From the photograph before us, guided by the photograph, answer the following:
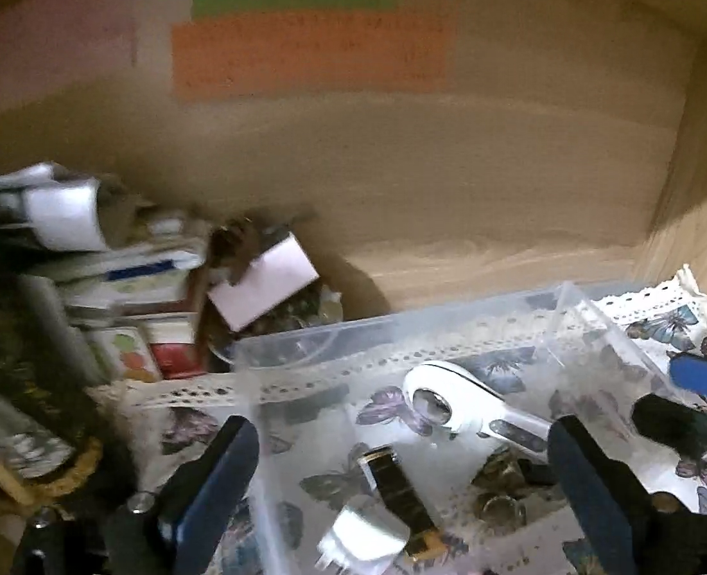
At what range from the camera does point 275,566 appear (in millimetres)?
122

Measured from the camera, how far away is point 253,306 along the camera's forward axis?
0.864 ft

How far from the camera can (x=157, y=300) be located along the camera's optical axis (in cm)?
19.4

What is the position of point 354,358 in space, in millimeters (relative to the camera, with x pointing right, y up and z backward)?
(0, -50, -278)

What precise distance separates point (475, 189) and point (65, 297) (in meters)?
0.327

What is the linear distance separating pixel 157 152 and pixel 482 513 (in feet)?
1.096

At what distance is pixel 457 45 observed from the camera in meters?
0.258

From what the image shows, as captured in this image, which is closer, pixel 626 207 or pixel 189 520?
pixel 189 520

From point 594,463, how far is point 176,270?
211 mm

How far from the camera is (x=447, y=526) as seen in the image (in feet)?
0.647

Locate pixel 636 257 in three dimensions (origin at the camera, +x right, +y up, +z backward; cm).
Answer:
(37.3, 4.6, -42.7)

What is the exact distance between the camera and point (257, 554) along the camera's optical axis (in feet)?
0.595

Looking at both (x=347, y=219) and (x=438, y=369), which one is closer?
(x=438, y=369)

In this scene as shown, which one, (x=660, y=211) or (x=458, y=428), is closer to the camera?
(x=458, y=428)

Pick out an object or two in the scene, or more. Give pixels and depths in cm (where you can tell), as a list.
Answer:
- clear rectangular plastic bin (584, 310)
- small white plug adapter (362, 541): 15.9 cm

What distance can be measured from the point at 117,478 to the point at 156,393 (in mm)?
65

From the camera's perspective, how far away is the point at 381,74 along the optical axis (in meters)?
0.264

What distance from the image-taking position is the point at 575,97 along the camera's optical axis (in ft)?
0.966
